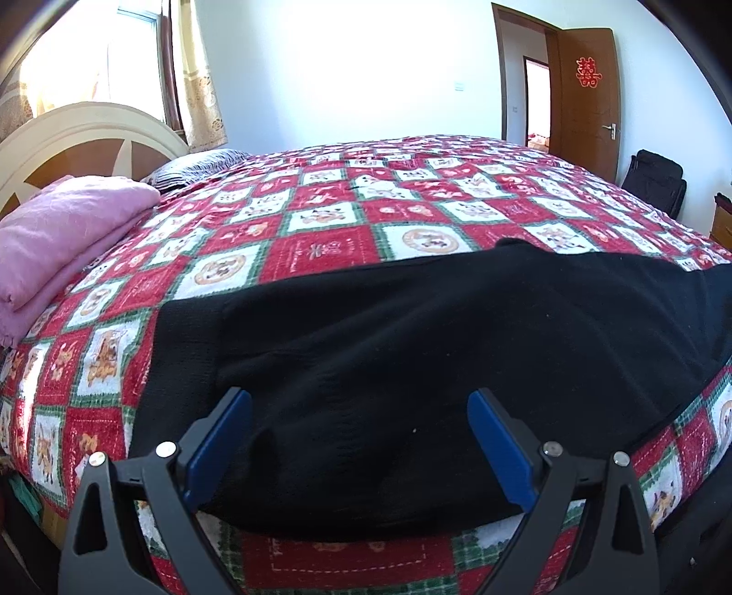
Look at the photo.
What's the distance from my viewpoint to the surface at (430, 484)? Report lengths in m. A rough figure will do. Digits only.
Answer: 0.09
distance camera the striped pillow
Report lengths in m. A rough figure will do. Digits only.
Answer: 0.91
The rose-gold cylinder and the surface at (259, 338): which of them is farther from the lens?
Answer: Not in view.
